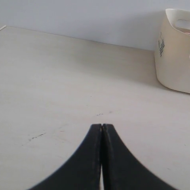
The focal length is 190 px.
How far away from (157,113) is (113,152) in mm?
345

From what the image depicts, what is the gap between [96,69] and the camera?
1.706ft

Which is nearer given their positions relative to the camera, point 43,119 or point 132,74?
point 43,119

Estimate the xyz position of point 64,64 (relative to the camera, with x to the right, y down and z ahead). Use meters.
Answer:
(-0.083, -0.081, 0.519)

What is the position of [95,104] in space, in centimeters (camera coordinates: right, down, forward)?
(0.1, 2.1, 40.6)

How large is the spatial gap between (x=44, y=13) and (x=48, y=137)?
457mm

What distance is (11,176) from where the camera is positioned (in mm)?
274

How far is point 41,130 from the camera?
0.341 meters

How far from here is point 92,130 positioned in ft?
0.345

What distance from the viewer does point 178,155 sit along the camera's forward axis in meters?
0.330

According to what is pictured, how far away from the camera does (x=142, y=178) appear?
0.216 feet

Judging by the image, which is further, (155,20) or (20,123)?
(155,20)

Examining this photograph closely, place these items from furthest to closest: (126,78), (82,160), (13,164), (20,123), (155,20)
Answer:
(155,20) > (126,78) > (20,123) > (13,164) > (82,160)

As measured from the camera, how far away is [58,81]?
0.456 m

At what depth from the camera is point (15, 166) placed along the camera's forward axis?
0.287 meters

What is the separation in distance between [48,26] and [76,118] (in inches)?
16.35

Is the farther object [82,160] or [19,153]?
[19,153]

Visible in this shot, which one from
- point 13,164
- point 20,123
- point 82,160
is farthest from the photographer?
point 20,123

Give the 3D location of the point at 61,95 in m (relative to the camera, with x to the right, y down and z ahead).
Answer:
(-0.071, 0.000, 0.419)

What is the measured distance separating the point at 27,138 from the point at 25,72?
200 millimetres

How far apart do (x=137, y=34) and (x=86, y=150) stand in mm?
608

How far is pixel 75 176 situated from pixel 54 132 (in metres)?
0.283

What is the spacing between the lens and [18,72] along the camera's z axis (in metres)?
0.468
